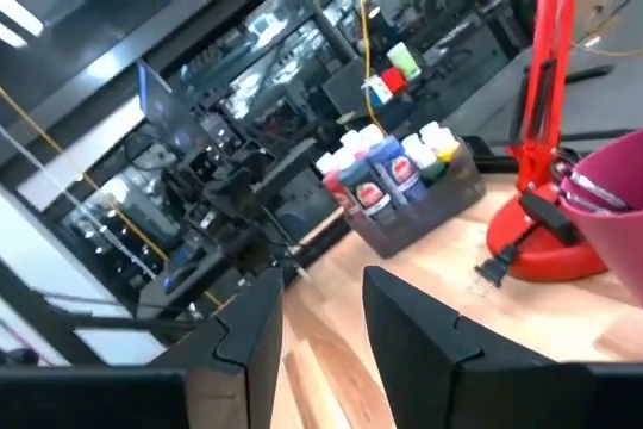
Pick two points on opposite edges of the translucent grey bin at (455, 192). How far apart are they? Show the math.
True size: about 15.4 cm
Edges: (400, 251), (475, 166)
Size in the image = sqrt((475 - 400)^2 + (251 - 166)^2) = 113 px
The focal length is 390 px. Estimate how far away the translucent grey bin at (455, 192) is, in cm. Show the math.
Distance from the camera = focal length * true size / size in the image = 390 * 15.4 / 113 = 53.2 cm
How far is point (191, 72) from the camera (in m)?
3.763
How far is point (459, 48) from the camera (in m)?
2.368
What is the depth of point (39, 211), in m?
3.406
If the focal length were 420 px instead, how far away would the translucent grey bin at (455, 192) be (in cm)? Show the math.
Distance from the camera = focal length * true size / size in the image = 420 * 15.4 / 113 = 57.2 cm
